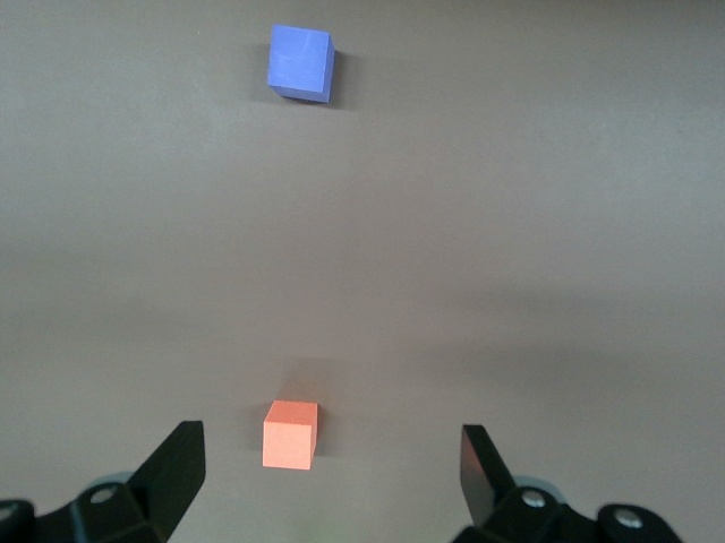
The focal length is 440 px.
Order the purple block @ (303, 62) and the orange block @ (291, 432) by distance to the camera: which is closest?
The purple block.
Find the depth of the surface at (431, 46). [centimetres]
50.2 centimetres.
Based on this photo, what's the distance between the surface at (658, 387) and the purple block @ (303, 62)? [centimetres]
60.5 centimetres.
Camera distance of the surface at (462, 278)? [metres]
0.557 metres.
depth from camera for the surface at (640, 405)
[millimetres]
588 millimetres.
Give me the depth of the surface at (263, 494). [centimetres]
62.8 centimetres.
